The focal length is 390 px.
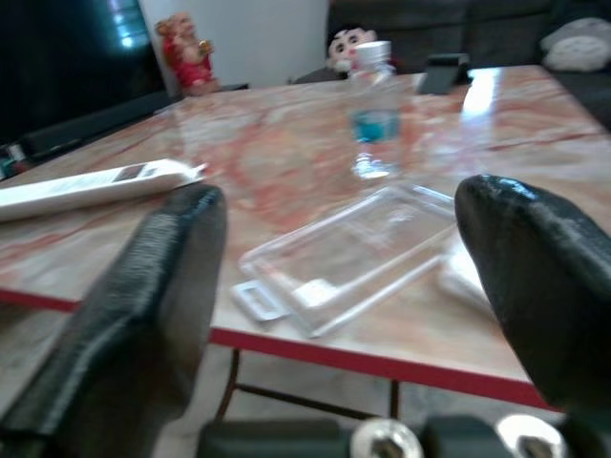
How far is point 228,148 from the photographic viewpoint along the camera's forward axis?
1.985ft

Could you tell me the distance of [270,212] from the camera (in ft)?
1.27

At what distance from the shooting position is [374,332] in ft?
0.77

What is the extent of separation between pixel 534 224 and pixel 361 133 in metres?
0.34

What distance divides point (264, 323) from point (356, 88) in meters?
0.26

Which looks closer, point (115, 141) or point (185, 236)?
point (185, 236)

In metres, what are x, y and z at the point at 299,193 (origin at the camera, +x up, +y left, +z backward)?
(0.033, 0.003, -0.417)

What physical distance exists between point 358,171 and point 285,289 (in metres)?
0.20

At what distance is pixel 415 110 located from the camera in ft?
2.11

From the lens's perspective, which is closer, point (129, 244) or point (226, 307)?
point (129, 244)

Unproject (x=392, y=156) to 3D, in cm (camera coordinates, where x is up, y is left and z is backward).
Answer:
(7.2, -9.8, -41.7)

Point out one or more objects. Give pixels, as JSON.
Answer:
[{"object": "water bottle", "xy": [371, 114]}, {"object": "clear plastic tray", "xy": [347, 252]}]

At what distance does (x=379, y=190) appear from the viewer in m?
0.39

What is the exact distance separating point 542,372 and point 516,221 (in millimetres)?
29

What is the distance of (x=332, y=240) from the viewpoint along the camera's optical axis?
32.4cm

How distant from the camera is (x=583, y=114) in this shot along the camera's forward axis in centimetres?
51.5

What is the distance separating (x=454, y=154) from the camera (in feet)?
1.49

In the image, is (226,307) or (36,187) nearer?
(226,307)
